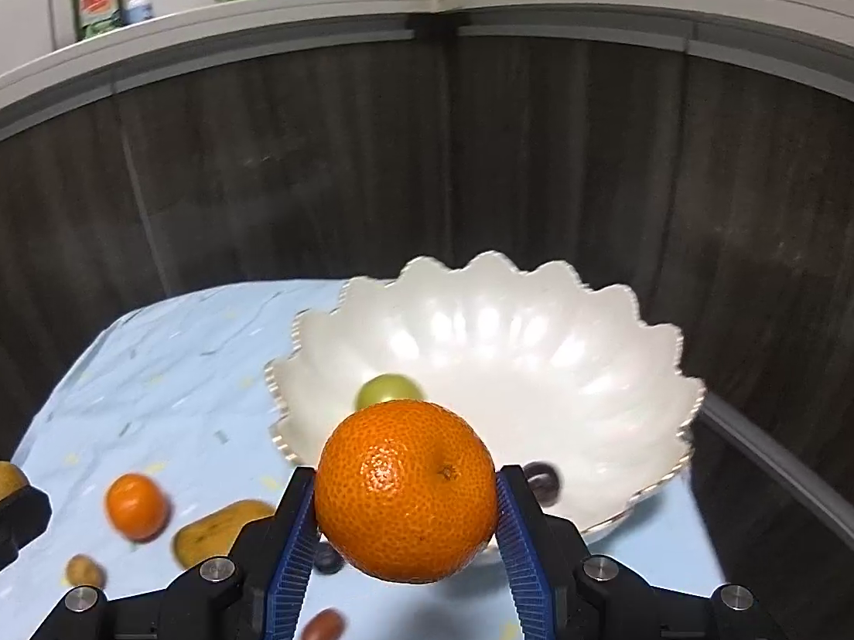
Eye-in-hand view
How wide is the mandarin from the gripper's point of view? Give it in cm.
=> Roughly 4.5 centimetres.
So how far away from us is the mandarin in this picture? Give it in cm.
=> Roughly 9.8 centimetres.
